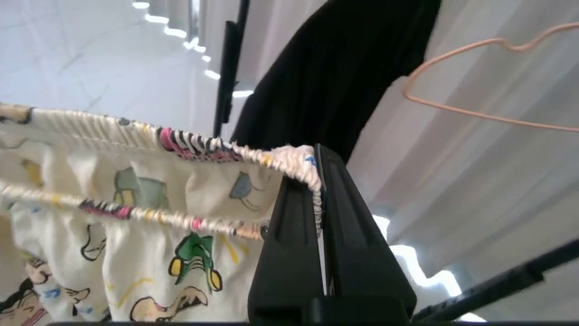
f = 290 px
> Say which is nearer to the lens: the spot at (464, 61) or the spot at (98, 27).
spot at (464, 61)
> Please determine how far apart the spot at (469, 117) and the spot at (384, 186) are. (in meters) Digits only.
0.43
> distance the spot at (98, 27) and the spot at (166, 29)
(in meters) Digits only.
0.40
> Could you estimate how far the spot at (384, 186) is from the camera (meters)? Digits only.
1.24
